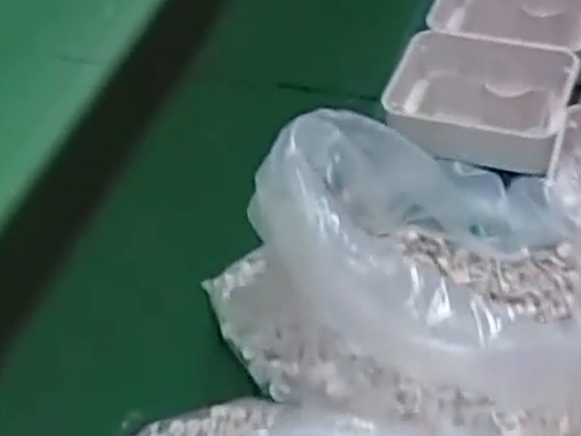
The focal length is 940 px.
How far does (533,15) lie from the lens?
27.21 inches

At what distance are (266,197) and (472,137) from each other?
0.201 m

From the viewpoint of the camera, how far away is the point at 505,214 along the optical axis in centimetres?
58.9

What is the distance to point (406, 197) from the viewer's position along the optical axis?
1.868 feet

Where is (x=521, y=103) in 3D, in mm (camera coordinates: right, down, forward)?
(163, -81, 650)

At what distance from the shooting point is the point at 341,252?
0.426m

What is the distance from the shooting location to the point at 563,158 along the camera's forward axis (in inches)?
24.85

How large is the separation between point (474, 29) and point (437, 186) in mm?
163

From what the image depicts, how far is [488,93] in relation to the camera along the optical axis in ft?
2.150

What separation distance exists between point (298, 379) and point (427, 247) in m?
0.116

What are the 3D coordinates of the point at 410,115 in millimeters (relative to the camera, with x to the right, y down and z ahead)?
(84, -72, 653)

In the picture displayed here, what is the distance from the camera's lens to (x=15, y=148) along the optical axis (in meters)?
0.773

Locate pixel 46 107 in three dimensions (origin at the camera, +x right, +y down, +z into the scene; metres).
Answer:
(-0.195, -0.090, 0.791)

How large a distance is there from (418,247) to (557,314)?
0.101m

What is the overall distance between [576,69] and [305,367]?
11.56 inches

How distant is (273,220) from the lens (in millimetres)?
477

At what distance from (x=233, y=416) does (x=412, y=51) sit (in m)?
0.315

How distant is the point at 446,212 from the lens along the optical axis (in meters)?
0.579
